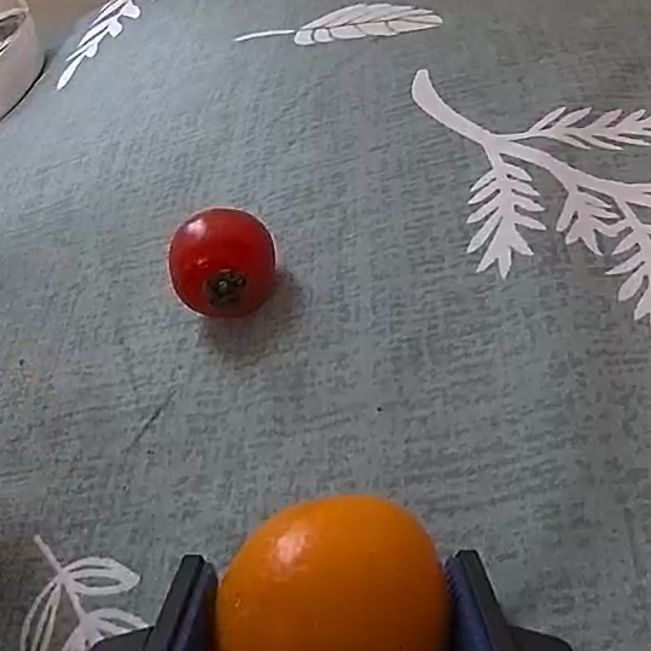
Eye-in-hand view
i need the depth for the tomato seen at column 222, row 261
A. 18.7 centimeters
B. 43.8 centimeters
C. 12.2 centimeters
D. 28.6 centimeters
A

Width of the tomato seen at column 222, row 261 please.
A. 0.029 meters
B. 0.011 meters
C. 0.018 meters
A

